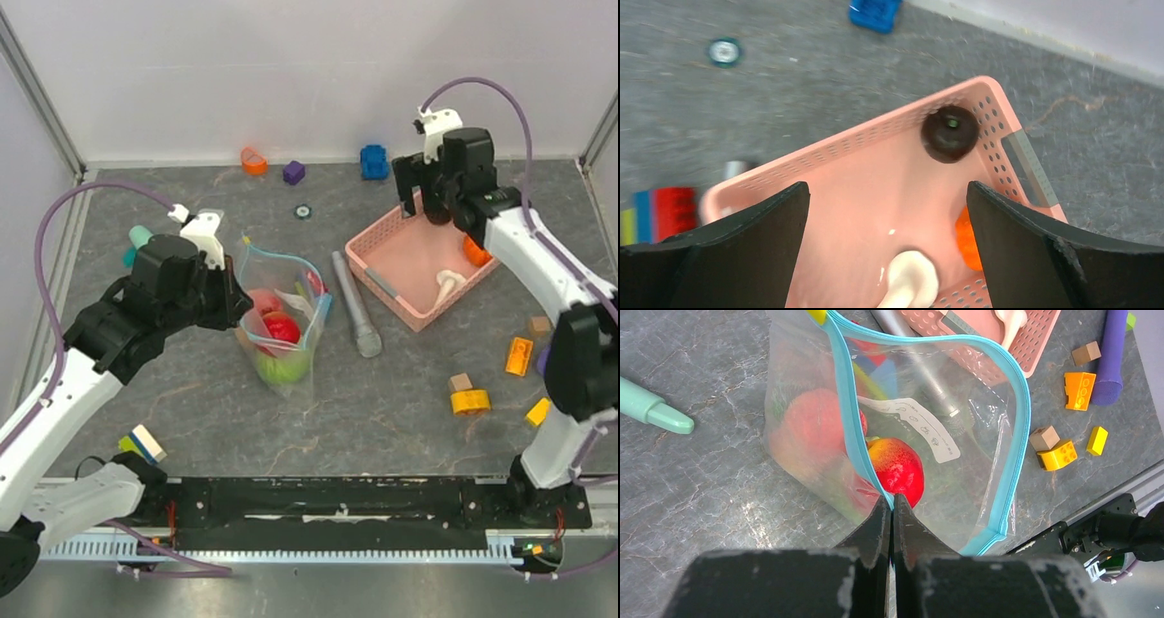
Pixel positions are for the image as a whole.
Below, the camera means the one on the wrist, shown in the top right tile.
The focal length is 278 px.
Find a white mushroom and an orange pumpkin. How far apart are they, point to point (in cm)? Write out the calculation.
White mushroom: pixel (908, 282), depth: about 29.1 cm
Orange pumpkin: pixel (966, 239), depth: about 29.0 cm
Offset across the image: about 7.6 cm
Depth offset = 29.1 - 29.0 = 0.1 cm
Straight-line distance = sqrt(offset across the image^2 + depth offset^2) = sqrt(7.6^2 + 0.1^2) = 7.6 cm
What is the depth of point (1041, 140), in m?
0.361
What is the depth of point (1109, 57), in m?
0.389
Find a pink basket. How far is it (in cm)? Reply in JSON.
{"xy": [857, 192], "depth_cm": 32.8}
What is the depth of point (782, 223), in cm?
11.2
